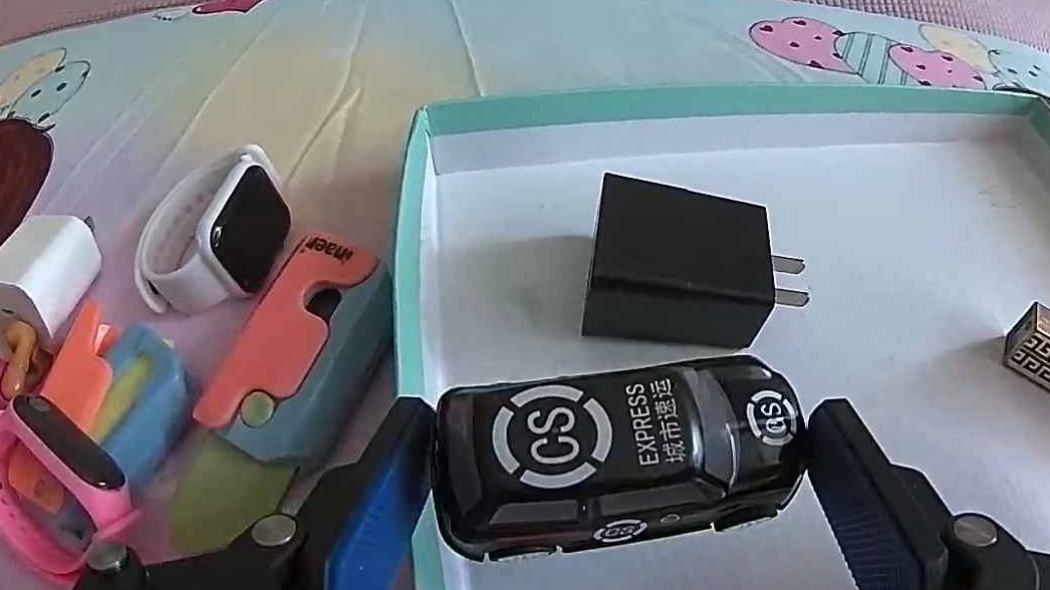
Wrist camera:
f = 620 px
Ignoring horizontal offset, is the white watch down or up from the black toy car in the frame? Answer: up
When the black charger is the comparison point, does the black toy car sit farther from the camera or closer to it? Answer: closer
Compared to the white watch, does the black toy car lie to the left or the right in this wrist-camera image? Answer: right
